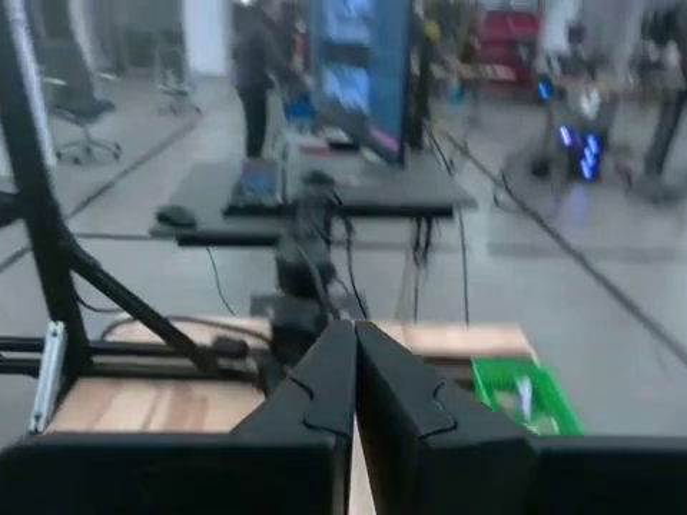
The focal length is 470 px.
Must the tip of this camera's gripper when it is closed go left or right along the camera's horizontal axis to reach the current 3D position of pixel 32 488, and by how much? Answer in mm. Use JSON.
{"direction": "left", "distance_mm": 27}

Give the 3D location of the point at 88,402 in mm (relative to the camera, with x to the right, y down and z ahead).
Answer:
(-382, 218, 664)

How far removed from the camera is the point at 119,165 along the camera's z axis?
4.508 meters

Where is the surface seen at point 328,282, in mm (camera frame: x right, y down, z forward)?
(-19, 29, 546)

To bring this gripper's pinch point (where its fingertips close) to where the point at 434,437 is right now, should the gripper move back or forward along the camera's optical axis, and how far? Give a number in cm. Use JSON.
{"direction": "back", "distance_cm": 5.0}

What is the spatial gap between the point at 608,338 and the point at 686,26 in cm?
317.7

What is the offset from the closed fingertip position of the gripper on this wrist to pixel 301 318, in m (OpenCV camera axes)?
(-0.049, 0.046, 0.387)

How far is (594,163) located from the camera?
15.052 ft

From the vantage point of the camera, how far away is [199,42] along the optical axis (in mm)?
5101

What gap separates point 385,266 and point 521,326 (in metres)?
0.808

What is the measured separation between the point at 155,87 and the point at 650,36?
4961mm

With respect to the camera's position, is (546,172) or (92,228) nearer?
(92,228)

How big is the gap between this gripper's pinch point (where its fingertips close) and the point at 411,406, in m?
0.043

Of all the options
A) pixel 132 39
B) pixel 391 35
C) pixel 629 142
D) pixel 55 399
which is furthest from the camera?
pixel 629 142

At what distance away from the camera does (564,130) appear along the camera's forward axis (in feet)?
15.178

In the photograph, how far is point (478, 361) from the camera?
0.739 metres

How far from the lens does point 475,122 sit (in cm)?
540.8

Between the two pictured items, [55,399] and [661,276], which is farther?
[661,276]

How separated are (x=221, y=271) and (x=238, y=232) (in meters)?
1.737

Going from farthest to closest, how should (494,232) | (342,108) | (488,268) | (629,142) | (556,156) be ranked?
(629,142)
(556,156)
(494,232)
(488,268)
(342,108)

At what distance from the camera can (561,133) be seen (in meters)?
4.587

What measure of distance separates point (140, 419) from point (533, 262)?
9.597 feet

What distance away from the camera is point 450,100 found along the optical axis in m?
5.137

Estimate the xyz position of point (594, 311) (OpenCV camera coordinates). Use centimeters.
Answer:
(136.8, 29.4, 263.5)

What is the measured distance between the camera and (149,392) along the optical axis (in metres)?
0.695

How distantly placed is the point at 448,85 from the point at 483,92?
385 mm

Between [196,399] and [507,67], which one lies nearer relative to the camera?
[196,399]
